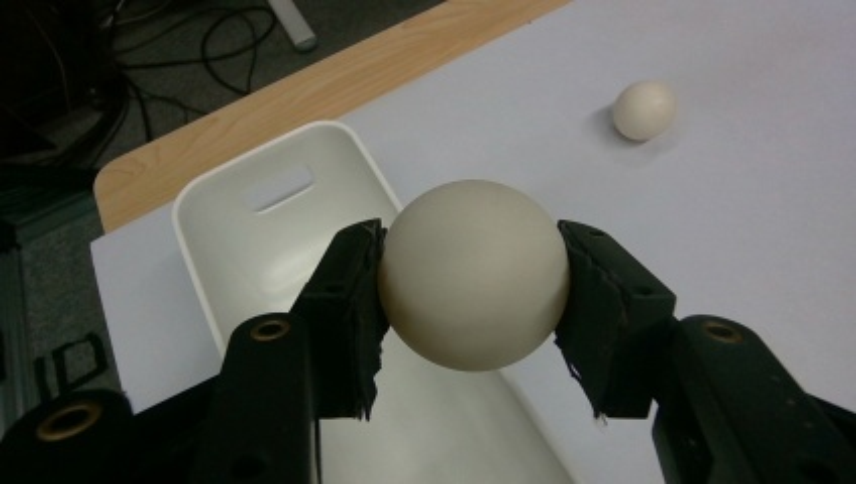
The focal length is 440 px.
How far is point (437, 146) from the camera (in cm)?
33.3
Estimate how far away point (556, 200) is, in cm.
30.2
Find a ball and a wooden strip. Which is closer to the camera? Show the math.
Ball: at (647, 103), depth: about 28.9 cm
Wooden strip: at (340, 83), depth: about 40.4 cm
Comparison: 28.9 < 40.4
Answer: ball
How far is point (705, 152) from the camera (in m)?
0.308
